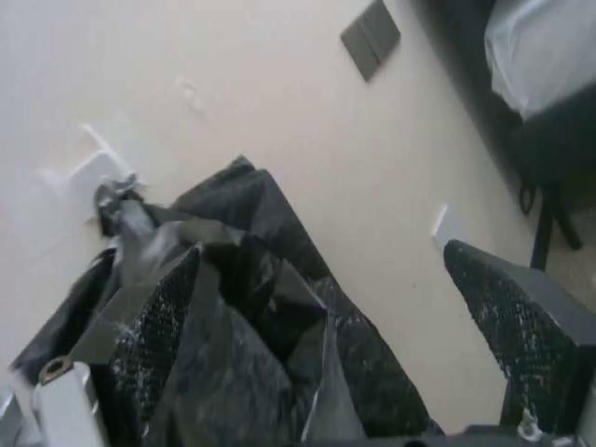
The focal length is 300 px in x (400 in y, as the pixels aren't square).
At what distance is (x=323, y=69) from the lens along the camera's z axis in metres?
0.530

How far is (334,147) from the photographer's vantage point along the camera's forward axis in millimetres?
521

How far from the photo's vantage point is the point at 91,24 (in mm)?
356

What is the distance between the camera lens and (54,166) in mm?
314

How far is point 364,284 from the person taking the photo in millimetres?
520

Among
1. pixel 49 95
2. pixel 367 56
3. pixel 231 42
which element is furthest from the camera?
pixel 367 56

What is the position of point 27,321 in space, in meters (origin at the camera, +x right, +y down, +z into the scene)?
(-0.260, 0.068, 0.287)

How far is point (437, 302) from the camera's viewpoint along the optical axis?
62.1 centimetres

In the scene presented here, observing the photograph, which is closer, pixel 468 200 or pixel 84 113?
pixel 84 113

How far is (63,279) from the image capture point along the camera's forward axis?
306 mm

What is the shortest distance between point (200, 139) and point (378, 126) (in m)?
0.344

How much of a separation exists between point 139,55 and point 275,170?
208 mm

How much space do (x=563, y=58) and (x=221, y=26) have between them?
0.615m

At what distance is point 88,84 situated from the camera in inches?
13.48

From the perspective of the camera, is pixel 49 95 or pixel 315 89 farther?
pixel 315 89

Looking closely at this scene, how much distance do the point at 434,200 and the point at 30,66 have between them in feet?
2.229

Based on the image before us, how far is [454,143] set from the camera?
718mm

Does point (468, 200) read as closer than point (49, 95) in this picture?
No

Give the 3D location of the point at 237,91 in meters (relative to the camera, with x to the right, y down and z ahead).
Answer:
(-0.087, -0.147, 0.437)

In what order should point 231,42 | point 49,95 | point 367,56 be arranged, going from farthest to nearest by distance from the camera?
1. point 367,56
2. point 231,42
3. point 49,95

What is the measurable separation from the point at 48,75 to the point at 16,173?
0.089 metres

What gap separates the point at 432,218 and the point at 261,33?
0.442 m

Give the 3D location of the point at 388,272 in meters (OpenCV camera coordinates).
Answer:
(0.168, 0.062, 0.556)
